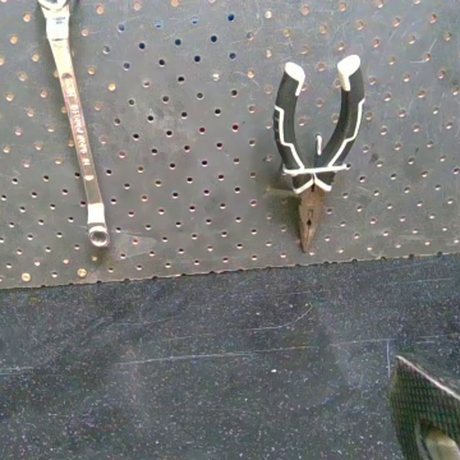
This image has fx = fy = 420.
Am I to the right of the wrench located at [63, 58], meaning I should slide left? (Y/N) Y.
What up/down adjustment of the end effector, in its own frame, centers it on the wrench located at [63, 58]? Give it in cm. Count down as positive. -5.3
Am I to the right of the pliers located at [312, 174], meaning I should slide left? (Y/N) N.
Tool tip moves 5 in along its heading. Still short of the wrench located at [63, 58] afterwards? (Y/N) Y.
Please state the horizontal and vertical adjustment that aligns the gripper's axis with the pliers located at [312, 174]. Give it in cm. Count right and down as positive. [8.7, 2.7]
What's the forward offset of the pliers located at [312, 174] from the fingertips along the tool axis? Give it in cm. 23.5
